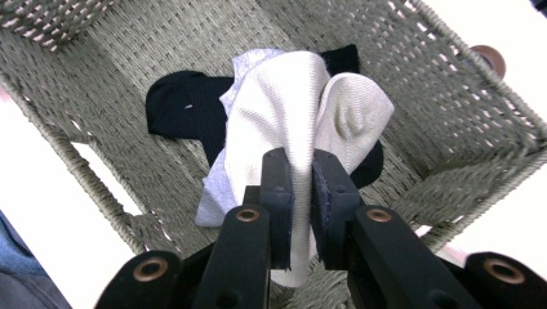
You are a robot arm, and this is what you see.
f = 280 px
Is it the case that the point at (298,88) is closer to the camera than the point at (92,112)? (Y/N)
Y
Please determine how far apart the point at (13,166) and the point at (298,88) are. Measure in millimetres. Roughly is fine.
381 millimeters
For this image, determine the depth of the point at (13,166). Measure in millimetres. Roughly is fine.
320 millimeters
What's the z-distance of the point at (76,214) from the camera? Measure in millimetres. Roughly is fine.
315 millimeters
Please tell me the depth of the point at (155,236) as seen from the camera. Measure in millimetres. Roughly is fine.
216 millimeters
For the log: distance between the point at (56,259) and the point at (92,112)? Measure in millimetres. Roughly is fine.
173 millimeters
How far is the point at (56,259) from me, looking through this camera? Measure in millimetres. Roughly is fine.
313 millimeters
Estimate the distance from the camera to the point at (492,232). Measure in millimetres. Roughly is fine.
289 millimeters
